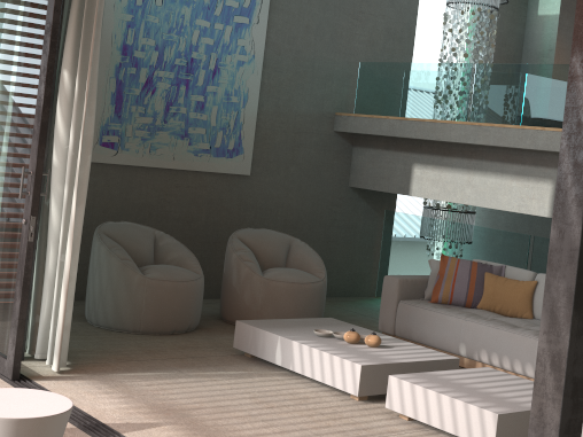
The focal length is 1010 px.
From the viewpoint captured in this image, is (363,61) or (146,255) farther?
(363,61)

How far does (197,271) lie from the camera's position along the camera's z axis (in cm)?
850

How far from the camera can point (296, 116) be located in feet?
34.0

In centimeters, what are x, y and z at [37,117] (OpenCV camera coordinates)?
(-152, -61, 621)

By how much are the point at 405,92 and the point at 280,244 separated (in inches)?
84.2

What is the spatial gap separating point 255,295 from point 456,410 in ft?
10.3

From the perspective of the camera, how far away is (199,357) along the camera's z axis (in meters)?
7.42

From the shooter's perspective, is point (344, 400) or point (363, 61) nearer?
point (344, 400)

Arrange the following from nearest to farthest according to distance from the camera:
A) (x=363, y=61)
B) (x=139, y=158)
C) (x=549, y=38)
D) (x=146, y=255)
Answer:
(x=146, y=255)
(x=139, y=158)
(x=363, y=61)
(x=549, y=38)

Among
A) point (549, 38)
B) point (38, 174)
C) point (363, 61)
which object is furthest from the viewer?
point (549, 38)

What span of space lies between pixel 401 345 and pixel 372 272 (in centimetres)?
402

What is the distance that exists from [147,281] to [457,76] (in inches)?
142

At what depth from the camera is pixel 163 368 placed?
697 centimetres

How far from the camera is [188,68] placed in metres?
9.54

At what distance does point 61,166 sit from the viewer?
6.70 meters

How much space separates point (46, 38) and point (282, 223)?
4624 millimetres

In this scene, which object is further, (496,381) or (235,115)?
(235,115)

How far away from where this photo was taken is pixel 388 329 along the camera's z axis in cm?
853

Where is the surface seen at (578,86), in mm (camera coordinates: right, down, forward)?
(924, -423, 3182)

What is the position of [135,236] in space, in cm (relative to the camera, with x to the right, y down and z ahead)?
(-126, 14, 848)

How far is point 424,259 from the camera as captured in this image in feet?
35.0

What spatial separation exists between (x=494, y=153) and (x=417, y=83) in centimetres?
122

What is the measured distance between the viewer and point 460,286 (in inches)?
329
